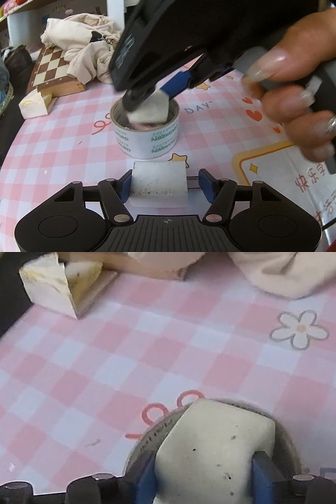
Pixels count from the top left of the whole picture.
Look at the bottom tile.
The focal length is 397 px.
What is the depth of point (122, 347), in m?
0.30
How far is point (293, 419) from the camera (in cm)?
22.8
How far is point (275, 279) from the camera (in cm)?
29.5
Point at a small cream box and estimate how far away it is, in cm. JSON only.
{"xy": [56, 284], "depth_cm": 32.0}
